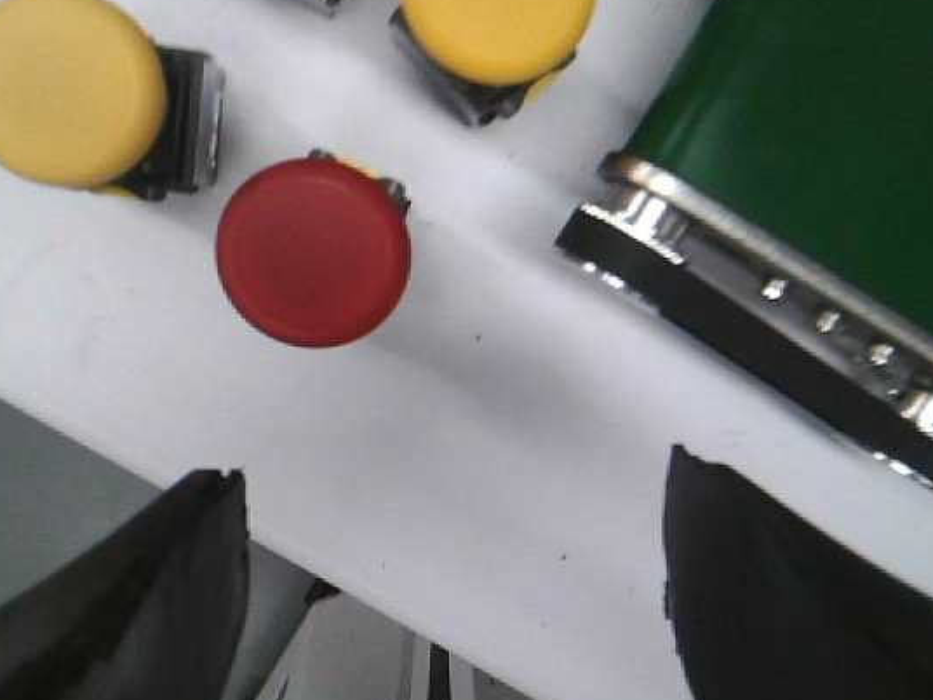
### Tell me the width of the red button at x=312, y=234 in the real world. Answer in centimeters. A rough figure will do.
I'd estimate 4 cm.

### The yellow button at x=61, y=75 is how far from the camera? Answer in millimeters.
It's 161 mm away.

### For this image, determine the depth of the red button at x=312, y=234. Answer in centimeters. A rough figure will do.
The camera is 17 cm from the red button at x=312, y=234.

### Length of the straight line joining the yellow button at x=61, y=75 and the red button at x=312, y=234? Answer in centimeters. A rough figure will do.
Roughly 5 cm in a straight line.

